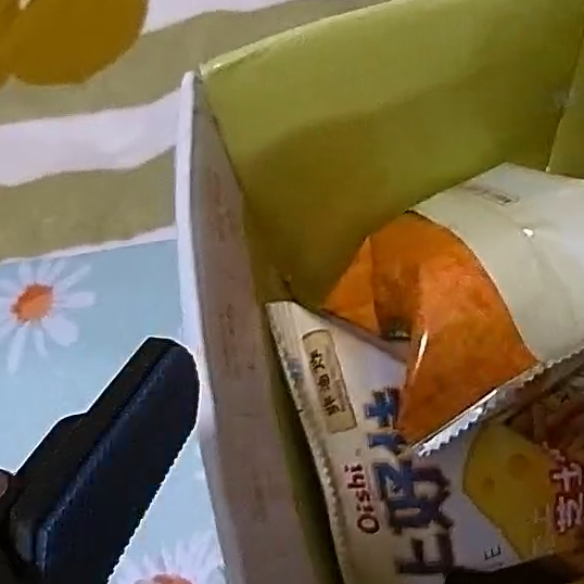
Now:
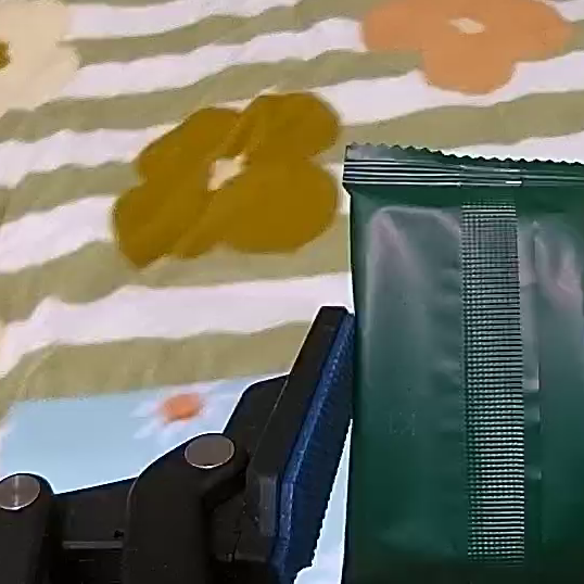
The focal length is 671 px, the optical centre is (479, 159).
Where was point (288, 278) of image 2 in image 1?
[69, 115]
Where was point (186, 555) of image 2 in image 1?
on the gripper
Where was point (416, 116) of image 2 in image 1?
out of view
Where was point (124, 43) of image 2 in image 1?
out of view
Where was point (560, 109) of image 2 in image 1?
out of view
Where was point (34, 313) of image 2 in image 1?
out of view
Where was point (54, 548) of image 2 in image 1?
on the gripper
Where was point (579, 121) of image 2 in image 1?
out of view
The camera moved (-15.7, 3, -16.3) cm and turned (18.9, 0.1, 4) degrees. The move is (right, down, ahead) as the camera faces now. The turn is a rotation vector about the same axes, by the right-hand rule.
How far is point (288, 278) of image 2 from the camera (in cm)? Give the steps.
Same point in image 1: (69, 115)
Lens distortion: too large to triangulate
Estimated depth ≈ 63.7 cm
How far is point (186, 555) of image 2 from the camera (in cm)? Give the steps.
Same point in image 1: it moves with the camera, so can't triangulate
Estimated depth ≈ 5.9 cm
